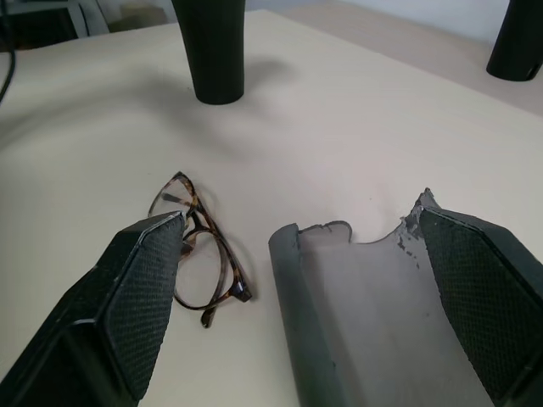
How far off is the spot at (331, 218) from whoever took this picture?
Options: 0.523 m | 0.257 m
0.257 m
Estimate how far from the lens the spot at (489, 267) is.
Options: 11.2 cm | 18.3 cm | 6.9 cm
6.9 cm
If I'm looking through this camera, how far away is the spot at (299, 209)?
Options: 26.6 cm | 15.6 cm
26.6 cm
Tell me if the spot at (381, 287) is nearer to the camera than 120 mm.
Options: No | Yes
No
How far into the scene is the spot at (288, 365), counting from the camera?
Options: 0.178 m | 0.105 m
0.178 m
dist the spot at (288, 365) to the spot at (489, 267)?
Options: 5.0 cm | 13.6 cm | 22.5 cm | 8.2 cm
13.6 cm
